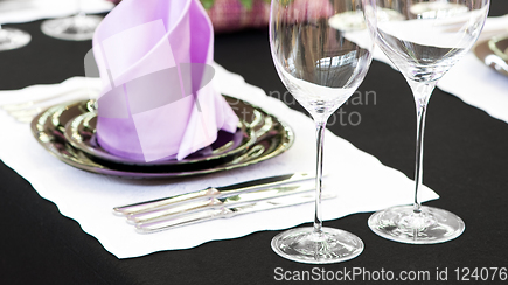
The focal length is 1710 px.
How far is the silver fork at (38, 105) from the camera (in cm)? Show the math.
Edges: (7, 114), (97, 94)
True size parallel to the image plane ≈ 8.2 cm
Size in the image = √((97 − 7)² + (114 − 94)²) = 92 px
Distance = focal length × true size ÷ size in the image = 1710 × 8.2 ÷ 92 = 152.4 cm
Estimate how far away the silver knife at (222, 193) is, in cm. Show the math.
Edges: (115, 213), (310, 174)
True size parallel to the image plane ≈ 15.2 cm
Size in the image = √((310 − 115)² + (213 − 174)²) = 199 px
Distance = focal length × true size ÷ size in the image = 1710 × 15.2 ÷ 199 = 130.6 cm
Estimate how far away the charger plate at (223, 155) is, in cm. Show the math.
Edges: (35, 138), (293, 133)
True size parallel to the image plane ≈ 20.8 cm
Size in the image = √((293 − 35)² + (138 − 133)²) = 258 px
Distance = focal length × true size ÷ size in the image = 1710 × 20.8 ÷ 258 = 137.9 cm
